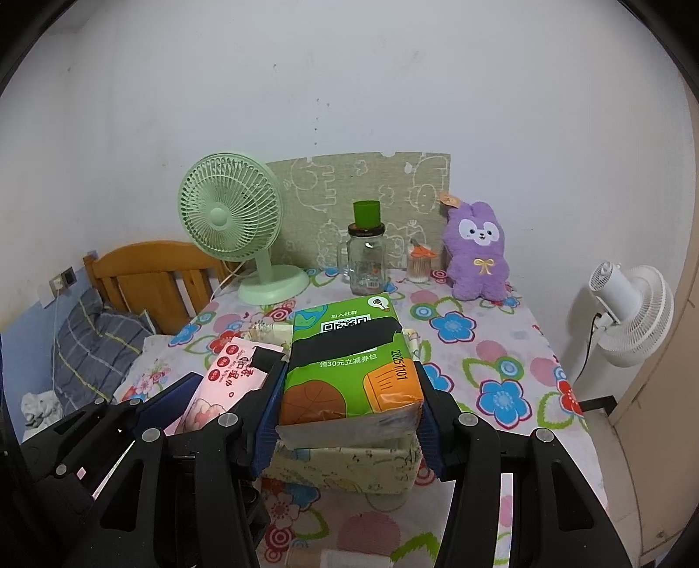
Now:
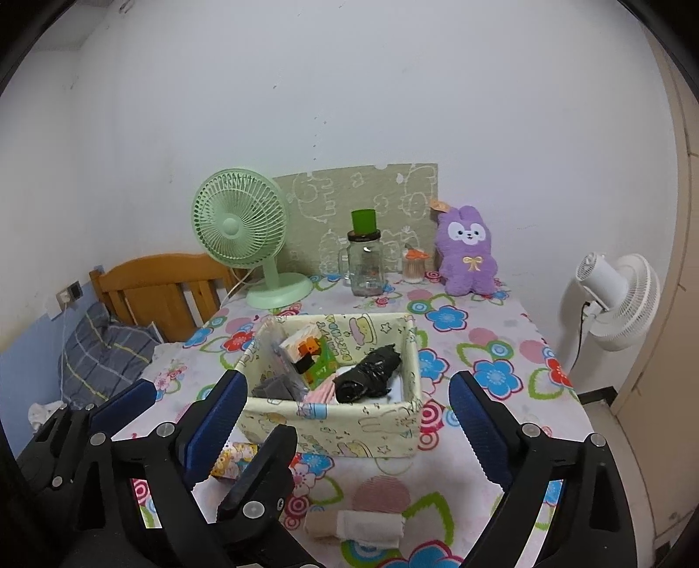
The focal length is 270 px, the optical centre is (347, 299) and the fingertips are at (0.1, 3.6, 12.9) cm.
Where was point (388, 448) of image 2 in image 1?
[380, 486]
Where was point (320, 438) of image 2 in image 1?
[304, 473]
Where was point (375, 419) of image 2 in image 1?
[367, 465]
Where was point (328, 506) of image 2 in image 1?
[312, 541]
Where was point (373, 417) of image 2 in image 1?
[364, 464]
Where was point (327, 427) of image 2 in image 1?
[311, 467]
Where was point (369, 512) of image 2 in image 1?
[354, 553]
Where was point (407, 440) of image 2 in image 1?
[403, 482]
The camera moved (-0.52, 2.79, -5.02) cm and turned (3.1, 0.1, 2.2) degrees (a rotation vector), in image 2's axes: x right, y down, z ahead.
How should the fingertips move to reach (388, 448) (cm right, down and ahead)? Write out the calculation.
Same point in image 1: (380, 486)
Lens distortion: too large to triangulate
Depth by eye ≈ 24.1 cm
Right of the camera ≈ 4.1 cm
Down from the camera ≈ 15.0 cm
Offset = (right, down, depth) - fingertips = (4.1, 15.0, 24.1) - (0.1, 3.6, 12.9) = (4.0, 11.4, 11.2) cm
Between the fingers? no
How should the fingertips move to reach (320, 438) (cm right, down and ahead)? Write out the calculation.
Same point in image 1: (304, 473)
Lens distortion: too large to triangulate
Depth by eye ≈ 24.2 cm
Right of the camera ≈ -2.7 cm
Down from the camera ≈ 13.8 cm
Offset = (right, down, depth) - fingertips = (-2.7, 13.8, 24.2) - (0.1, 3.6, 12.9) = (-2.8, 10.2, 11.3) cm
Between the fingers? no
